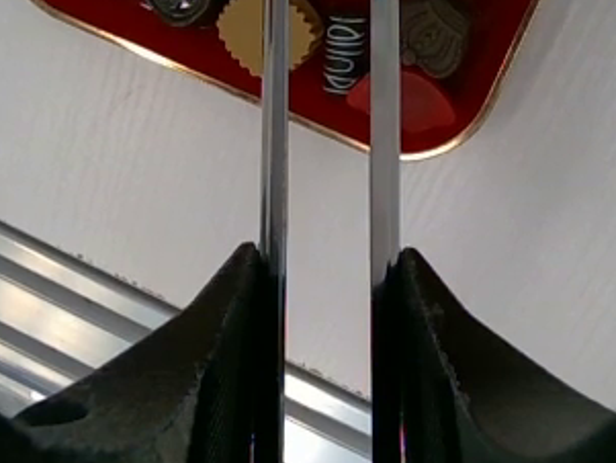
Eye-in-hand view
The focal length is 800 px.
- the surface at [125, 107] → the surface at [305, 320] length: 10.0 cm.
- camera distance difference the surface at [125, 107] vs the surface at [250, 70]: 3.9 cm.
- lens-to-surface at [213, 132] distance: 27.8 cm.
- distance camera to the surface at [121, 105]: 28.4 cm.
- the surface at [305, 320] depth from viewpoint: 29.7 cm.
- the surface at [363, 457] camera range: 31.4 cm.
